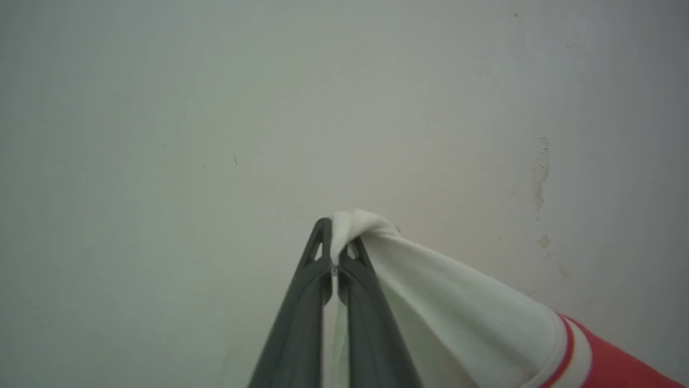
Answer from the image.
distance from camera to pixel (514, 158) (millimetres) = 275
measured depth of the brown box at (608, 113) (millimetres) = no brown box visible
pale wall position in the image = (161, 107)
